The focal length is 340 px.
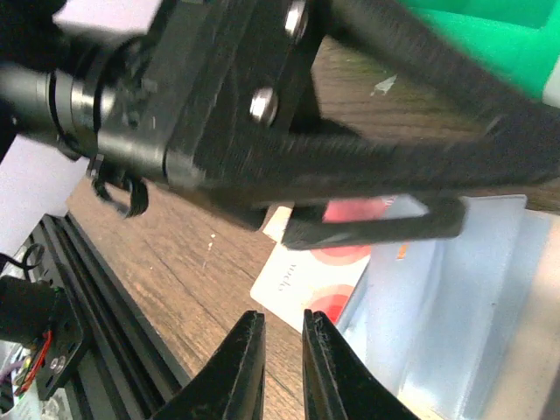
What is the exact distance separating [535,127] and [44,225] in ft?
2.330

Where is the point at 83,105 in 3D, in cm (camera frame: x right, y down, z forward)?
(-7.1, -3.8, 12.3)

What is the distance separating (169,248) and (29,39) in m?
0.225

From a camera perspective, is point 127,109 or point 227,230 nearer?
point 127,109

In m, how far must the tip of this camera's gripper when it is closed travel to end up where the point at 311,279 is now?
0.113

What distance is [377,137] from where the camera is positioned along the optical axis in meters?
0.239

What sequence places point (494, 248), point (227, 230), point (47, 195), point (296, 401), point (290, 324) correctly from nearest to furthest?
1. point (494, 248)
2. point (296, 401)
3. point (290, 324)
4. point (227, 230)
5. point (47, 195)

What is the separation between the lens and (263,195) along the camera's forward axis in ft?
0.252

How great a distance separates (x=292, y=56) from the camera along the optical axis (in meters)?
0.082

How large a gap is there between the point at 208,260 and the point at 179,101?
219mm

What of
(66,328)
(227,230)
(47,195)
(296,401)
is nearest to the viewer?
(296,401)

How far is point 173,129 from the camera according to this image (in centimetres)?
7.7

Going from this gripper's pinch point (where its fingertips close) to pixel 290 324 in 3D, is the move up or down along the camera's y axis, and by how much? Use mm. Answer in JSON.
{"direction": "down", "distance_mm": 34}

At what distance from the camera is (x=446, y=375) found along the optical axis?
14.3cm

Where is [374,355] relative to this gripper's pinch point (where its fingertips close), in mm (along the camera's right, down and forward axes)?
(45, 36, 69)

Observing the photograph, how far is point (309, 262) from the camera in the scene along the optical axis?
21.3 centimetres

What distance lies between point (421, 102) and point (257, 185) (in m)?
0.199

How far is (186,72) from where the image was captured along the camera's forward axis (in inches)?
3.18

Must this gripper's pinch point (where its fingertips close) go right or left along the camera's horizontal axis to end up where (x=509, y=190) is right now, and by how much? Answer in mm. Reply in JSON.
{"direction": "right", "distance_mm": 52}

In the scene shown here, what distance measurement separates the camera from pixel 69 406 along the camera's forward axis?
29.8cm

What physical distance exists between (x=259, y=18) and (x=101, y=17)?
2.219 feet

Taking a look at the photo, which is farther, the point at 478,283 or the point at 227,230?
the point at 227,230

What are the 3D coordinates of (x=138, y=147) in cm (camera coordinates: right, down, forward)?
(-3.3, -1.5, 8.1)

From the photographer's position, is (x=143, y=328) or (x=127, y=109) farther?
(x=143, y=328)

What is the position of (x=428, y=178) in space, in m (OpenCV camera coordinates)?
(0.034, -0.007, 0.076)

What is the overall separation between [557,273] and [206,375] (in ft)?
0.488

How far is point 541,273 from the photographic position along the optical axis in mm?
141
